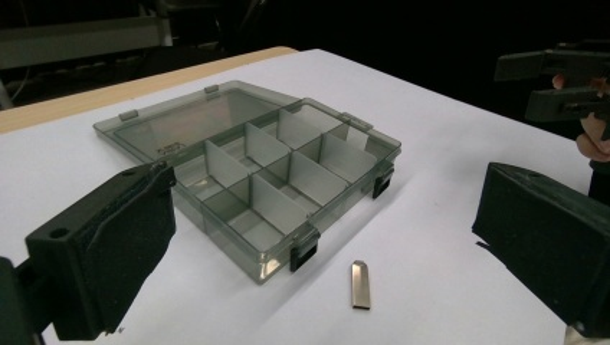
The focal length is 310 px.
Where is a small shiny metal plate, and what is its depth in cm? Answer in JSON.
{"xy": [361, 291], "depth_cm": 22.6}
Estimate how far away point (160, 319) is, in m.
0.197
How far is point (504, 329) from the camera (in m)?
0.217
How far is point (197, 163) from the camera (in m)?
0.296
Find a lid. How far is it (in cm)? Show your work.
Pixel: (157, 130)
Opposite edges: (119, 143), (273, 92)
Apparent size = √((273 − 119)² + (143 − 92)²) = 162 px
Actual size ≈ 19.6 cm
Distance = focal length × actual size / apparent size = 310 × 19.6 / 162 = 37.5 cm
